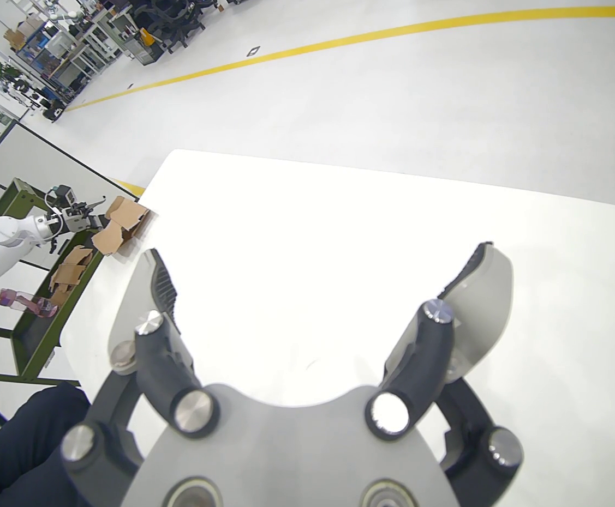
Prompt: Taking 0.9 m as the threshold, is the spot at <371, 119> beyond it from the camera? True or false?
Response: True.

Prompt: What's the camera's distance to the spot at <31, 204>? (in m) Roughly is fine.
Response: That's 0.7 m.

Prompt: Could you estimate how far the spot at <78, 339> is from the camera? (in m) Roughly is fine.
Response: About 0.6 m from the camera.

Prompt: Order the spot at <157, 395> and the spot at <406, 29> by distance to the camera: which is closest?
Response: That's the spot at <157, 395>.

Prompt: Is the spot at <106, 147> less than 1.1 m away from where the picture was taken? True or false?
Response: False.

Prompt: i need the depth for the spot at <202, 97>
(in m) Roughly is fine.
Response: Approximately 2.2 m.

